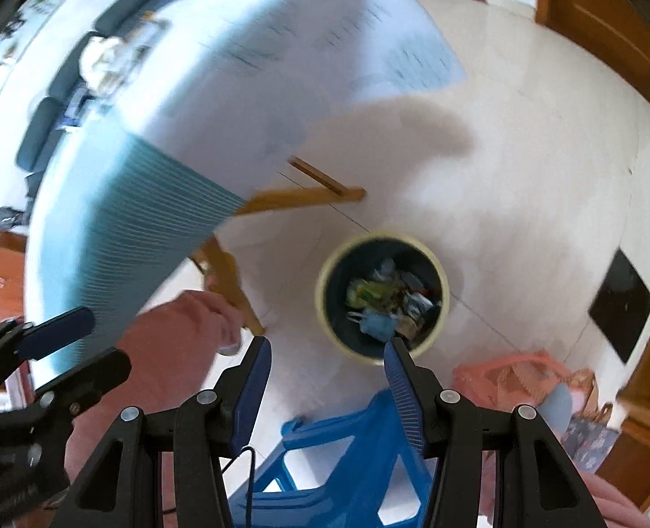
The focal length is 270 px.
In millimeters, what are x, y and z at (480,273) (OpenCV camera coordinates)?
(418, 21, 652)

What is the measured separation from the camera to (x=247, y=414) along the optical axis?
0.261ft

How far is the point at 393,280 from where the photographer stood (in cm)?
63.1

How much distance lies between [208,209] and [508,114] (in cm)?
99.9

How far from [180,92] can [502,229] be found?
0.784 metres

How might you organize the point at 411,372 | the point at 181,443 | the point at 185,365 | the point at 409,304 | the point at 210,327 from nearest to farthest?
the point at 181,443
the point at 411,372
the point at 185,365
the point at 210,327
the point at 409,304

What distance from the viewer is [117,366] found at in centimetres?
8.4

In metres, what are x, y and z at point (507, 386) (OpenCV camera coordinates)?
(0.338, 0.221, 0.383)

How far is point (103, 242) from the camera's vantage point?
0.153m

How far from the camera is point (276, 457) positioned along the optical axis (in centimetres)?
52.0

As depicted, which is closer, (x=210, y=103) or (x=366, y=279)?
(x=210, y=103)

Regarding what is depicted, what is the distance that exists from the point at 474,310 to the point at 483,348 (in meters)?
0.106

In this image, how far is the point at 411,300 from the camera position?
0.583 meters

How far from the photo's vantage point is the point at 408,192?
2.510 feet

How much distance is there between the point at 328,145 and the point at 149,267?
821 millimetres

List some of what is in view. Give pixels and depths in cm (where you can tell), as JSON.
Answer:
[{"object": "orange basket", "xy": [524, 377], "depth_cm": 35.5}, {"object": "blue plastic stool", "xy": [337, 484], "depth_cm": 31.5}, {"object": "black mat", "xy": [621, 307]}]

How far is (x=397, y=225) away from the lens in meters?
0.757

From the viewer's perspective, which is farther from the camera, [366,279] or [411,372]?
[366,279]
